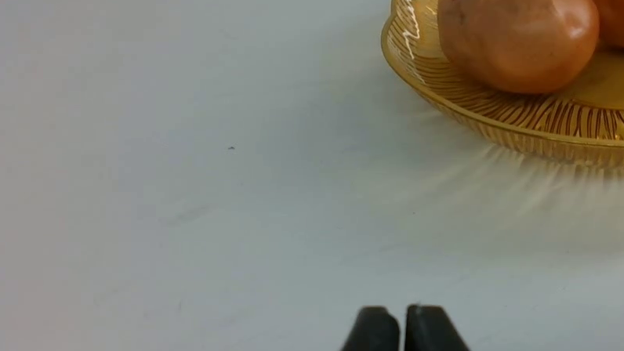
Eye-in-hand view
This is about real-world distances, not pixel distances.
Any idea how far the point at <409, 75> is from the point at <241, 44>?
16.2 centimetres

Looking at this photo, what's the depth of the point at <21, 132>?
43.1 centimetres

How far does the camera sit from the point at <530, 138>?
28.0 centimetres

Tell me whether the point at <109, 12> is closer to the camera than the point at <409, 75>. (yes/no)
No

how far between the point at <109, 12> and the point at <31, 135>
14.4 centimetres

